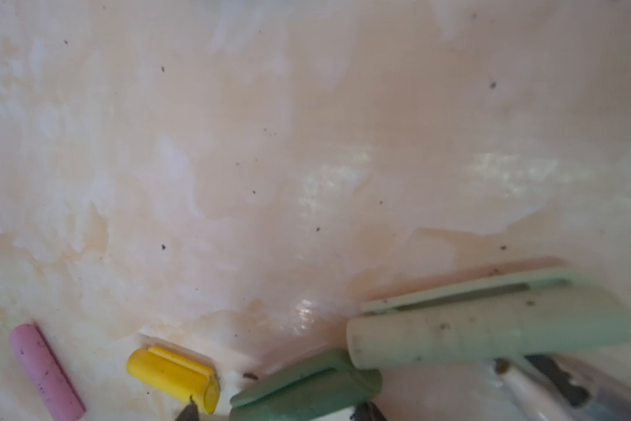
If the pink cap seen at (66, 409) got shoved toward the yellow cap seen at (185, 379), would it move to the right from the camera's view? yes
If a robot that mixes up left and right were told to grab the one on the left in this view, which of the pink cap seen at (66, 409) or the yellow cap seen at (185, 379) would it grab? the yellow cap
